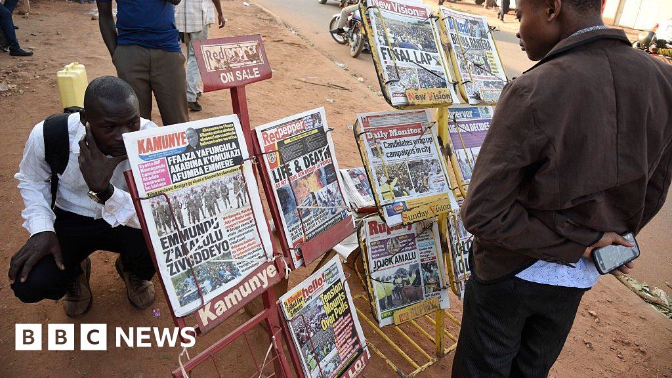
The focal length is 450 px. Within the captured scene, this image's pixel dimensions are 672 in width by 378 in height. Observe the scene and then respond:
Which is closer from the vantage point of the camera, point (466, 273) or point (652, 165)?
point (652, 165)

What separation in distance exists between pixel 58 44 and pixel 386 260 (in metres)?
7.04

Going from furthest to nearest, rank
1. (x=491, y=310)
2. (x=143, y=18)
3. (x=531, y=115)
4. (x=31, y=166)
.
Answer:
(x=143, y=18)
(x=31, y=166)
(x=491, y=310)
(x=531, y=115)

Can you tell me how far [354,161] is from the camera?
500 cm

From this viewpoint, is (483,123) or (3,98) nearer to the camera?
(483,123)

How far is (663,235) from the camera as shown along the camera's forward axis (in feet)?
14.5

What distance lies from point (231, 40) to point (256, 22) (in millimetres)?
9316

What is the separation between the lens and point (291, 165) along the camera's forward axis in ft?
6.28

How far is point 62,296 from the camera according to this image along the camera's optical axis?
2.44 meters

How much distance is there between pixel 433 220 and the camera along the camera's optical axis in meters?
2.47

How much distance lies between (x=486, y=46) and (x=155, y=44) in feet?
7.84

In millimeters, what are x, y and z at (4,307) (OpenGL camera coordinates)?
(-1899, -679, -2594)

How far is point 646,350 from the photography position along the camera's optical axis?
2.97m

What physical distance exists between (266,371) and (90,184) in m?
1.26

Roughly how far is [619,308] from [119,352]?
3.36 meters

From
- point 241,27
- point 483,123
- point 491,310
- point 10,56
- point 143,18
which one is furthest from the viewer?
point 241,27

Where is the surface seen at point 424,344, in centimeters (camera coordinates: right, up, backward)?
(54, -94, -274)

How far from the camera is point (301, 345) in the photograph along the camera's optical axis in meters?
1.91

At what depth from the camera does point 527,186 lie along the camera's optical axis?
1496 mm

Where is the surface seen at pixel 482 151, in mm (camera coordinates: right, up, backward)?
(482, 122, -1491)

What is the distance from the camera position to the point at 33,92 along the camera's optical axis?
5.39 meters

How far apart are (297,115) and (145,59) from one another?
204cm

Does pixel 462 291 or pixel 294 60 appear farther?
pixel 294 60
